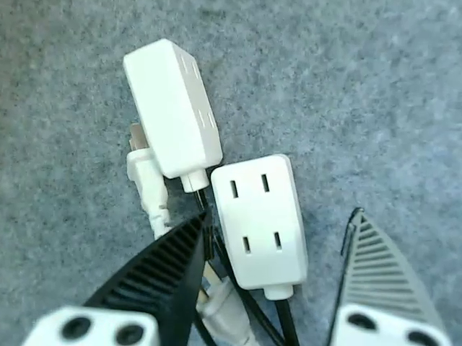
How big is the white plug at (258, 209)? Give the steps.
Physical span ≈ 5.6 cm
Edges: (248, 161), (277, 299)
Span in pixels = sqrt((277 - 248)^2 + (299 - 161)^2) = 141 px
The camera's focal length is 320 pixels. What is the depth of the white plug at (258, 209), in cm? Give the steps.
Depth = focal length * physical span / span in pixels = 320 * 5.6 / 141 = 12.7 cm
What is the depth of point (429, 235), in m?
0.124
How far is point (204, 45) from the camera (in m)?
0.140
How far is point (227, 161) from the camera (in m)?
0.141
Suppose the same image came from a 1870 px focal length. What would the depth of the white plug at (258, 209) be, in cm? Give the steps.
Depth = focal length * physical span / span in pixels = 1870 * 5.6 / 141 = 74.3 cm
